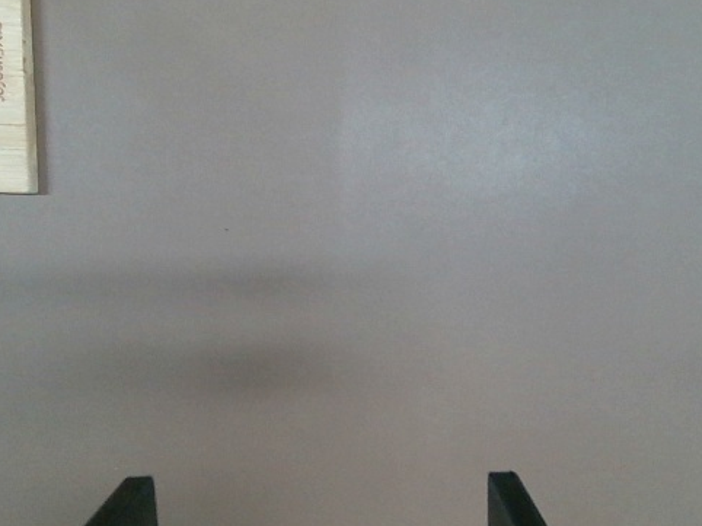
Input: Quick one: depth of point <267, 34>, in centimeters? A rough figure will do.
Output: 53 centimeters
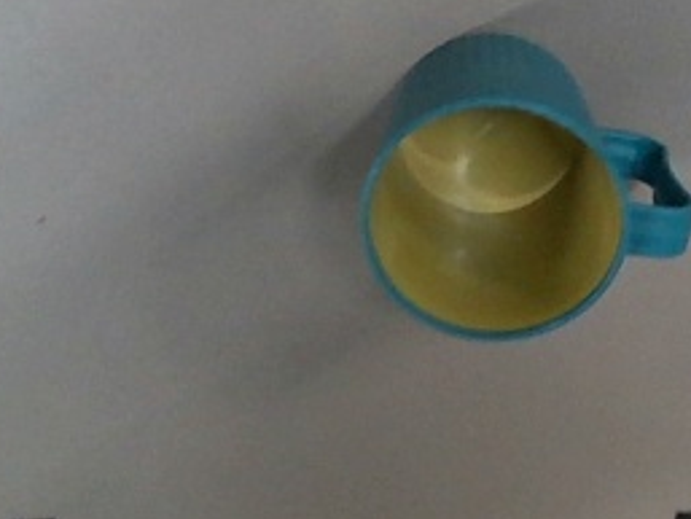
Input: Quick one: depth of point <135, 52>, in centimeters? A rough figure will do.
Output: 41 centimeters
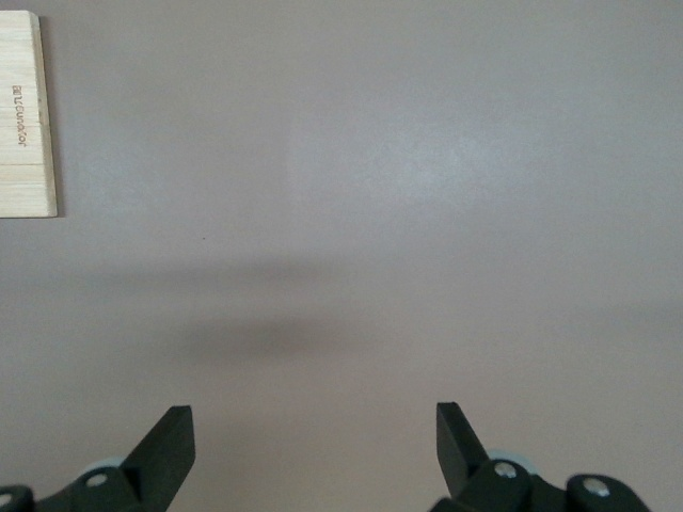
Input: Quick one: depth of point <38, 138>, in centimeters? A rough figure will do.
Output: 49 centimeters
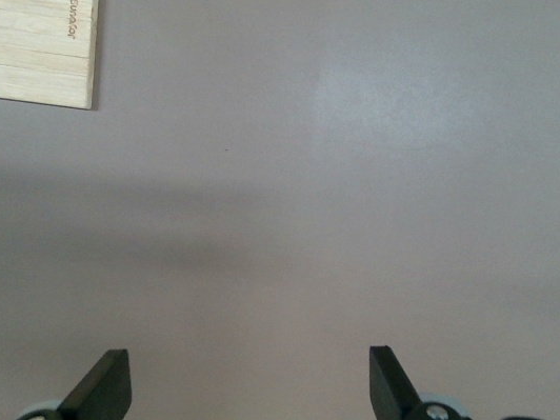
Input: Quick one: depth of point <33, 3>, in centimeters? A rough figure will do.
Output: 50 centimeters
